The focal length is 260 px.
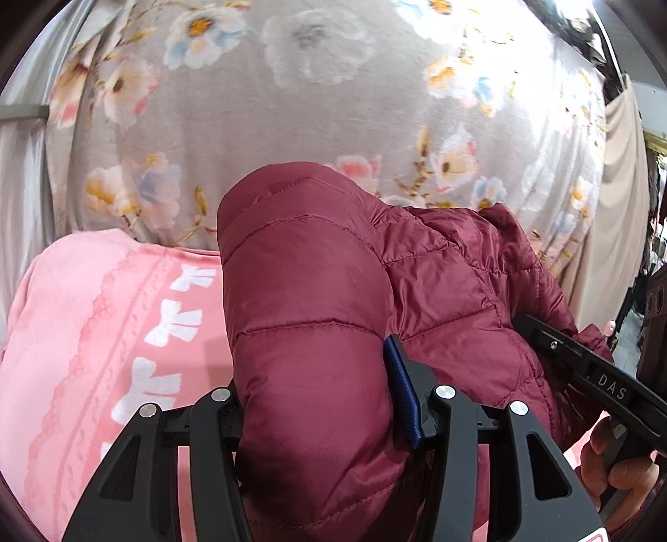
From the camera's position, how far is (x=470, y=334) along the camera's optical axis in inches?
4.92

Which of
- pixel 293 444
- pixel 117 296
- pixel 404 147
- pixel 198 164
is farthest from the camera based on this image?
pixel 404 147

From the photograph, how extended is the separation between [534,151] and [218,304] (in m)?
1.01

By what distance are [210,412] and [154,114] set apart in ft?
1.87

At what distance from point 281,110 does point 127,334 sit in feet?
1.61

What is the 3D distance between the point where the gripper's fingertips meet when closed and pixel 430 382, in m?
0.06

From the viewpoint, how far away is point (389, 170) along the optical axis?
21.76 inches

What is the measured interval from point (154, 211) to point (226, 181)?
200 mm

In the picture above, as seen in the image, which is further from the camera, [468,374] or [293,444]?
[468,374]

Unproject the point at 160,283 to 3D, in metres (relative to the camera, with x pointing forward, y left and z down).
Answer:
(0.445, 0.359, 0.009)

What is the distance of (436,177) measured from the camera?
0.59 meters

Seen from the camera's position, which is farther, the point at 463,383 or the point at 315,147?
the point at 315,147

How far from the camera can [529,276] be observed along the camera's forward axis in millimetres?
150

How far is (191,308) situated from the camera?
0.43 meters

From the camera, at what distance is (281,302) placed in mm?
85

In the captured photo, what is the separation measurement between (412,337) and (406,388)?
1.80 inches

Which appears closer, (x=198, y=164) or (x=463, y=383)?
(x=463, y=383)

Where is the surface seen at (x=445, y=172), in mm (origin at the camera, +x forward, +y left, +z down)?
(591, -287, -276)

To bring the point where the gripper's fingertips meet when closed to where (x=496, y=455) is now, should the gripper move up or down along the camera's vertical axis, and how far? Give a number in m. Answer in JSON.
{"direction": "down", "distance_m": 0.021}

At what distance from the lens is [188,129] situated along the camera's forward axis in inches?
15.40

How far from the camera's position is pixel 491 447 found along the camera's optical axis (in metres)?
0.06

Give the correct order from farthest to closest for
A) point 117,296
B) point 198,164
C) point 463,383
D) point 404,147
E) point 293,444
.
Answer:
point 404,147
point 198,164
point 117,296
point 463,383
point 293,444

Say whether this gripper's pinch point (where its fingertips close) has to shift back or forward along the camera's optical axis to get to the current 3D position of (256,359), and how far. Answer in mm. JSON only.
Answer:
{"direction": "back", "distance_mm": 57}

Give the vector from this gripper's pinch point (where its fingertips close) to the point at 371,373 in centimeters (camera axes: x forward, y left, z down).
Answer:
(-4.6, -1.3, -0.2)

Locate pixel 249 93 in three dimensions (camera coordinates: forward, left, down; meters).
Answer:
(0.378, 0.163, -0.352)

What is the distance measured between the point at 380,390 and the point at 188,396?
312 millimetres

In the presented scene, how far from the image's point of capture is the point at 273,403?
0.07 meters
